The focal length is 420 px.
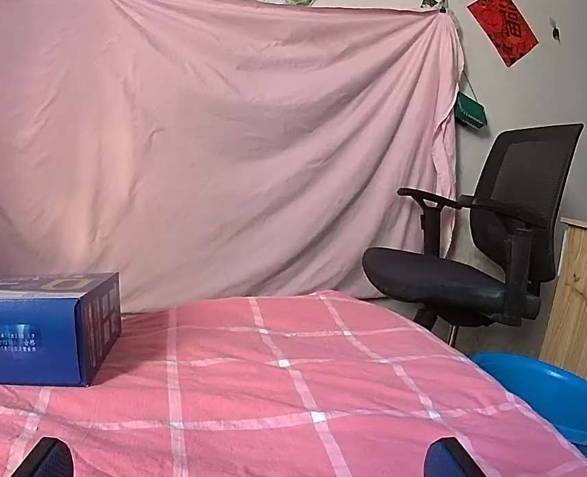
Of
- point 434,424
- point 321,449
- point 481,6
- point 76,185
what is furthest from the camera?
point 481,6

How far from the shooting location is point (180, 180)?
1325mm

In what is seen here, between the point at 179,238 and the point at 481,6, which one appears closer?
the point at 179,238

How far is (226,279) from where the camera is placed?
54.56 inches

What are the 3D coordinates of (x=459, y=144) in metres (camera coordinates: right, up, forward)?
(0.676, 0.402, 1.587)

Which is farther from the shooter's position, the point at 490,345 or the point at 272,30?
the point at 490,345

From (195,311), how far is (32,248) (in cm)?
98.9

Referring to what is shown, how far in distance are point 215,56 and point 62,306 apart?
1.23 metres

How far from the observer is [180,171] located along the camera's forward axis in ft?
4.34

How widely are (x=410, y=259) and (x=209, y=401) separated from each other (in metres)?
0.99

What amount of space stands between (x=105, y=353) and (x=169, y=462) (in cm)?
17.9

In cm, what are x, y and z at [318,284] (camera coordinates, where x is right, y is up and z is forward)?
(8.8, -16.0, 146.8)

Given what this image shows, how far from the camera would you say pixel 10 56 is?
109.3cm

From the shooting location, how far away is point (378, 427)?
287 millimetres

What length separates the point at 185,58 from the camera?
4.217 ft

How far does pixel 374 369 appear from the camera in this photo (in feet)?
1.26

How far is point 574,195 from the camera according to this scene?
1.81 metres

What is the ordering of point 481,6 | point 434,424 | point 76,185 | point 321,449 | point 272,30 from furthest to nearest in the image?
1. point 481,6
2. point 272,30
3. point 76,185
4. point 434,424
5. point 321,449

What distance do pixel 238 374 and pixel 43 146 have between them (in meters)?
1.20

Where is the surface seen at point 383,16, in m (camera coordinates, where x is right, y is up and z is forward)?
(0.357, 0.866, 1.424)

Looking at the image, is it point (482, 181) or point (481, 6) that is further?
point (481, 6)

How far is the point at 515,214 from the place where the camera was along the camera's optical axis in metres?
0.83

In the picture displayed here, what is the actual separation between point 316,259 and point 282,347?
102.9cm
